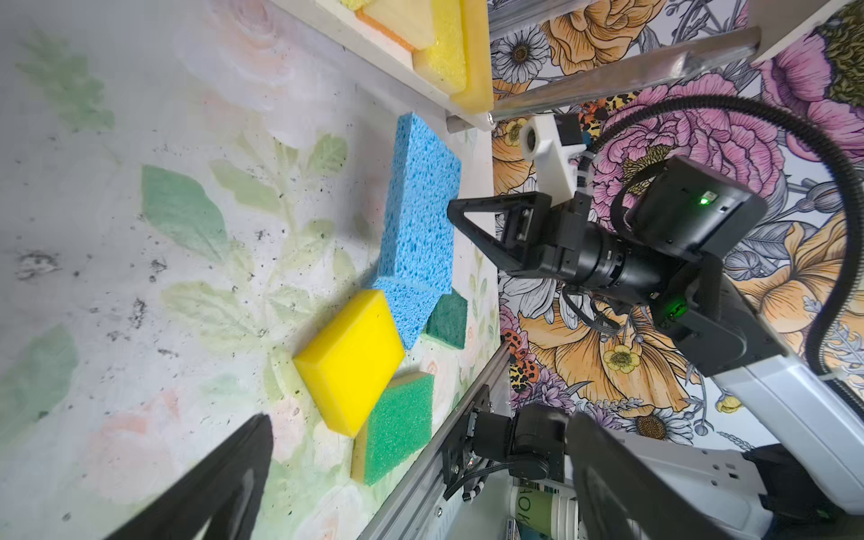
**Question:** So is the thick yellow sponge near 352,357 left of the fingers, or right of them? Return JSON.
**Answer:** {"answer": "left"}

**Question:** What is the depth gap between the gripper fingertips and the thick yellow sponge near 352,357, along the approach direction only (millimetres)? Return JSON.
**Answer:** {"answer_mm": 110}

